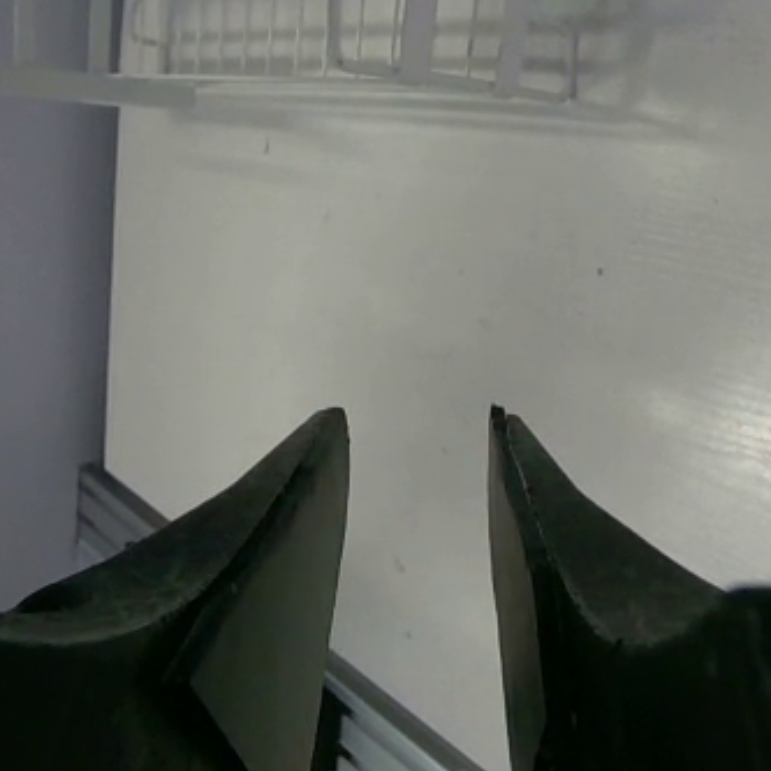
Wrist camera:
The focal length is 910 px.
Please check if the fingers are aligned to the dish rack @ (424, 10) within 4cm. No.
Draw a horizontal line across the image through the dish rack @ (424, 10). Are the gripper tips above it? No.
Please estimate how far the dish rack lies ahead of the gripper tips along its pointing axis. About 23.5cm.
